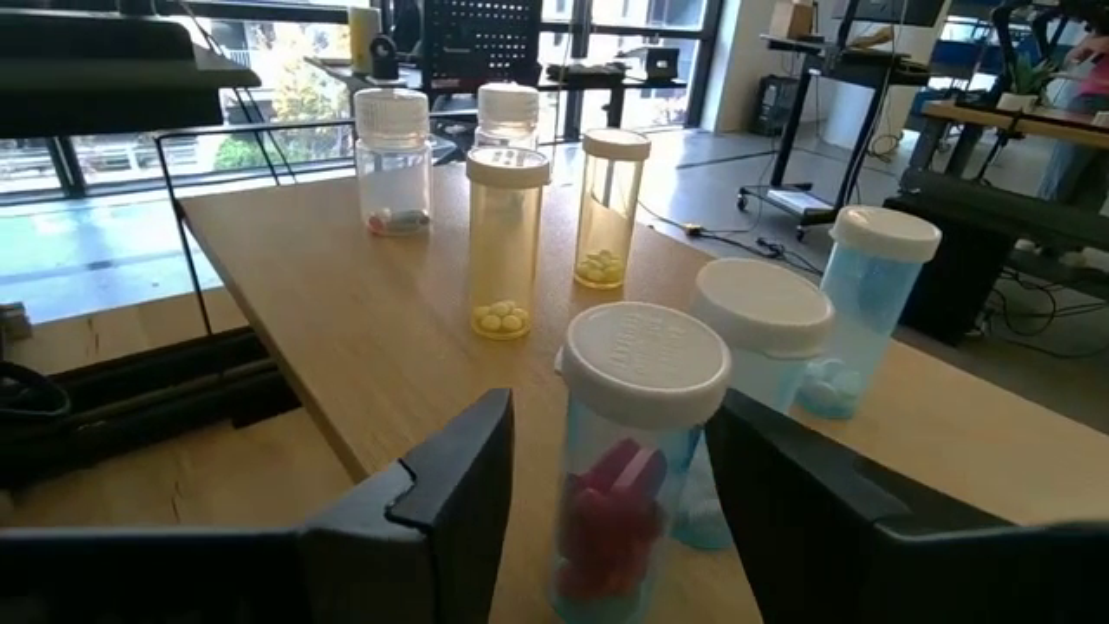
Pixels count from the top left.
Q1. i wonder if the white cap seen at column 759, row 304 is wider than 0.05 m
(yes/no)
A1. no

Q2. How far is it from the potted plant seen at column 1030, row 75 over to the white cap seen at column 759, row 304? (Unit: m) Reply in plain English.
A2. ~3.09 m

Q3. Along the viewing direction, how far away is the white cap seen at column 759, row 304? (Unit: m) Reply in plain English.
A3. Looks like 0.10 m.

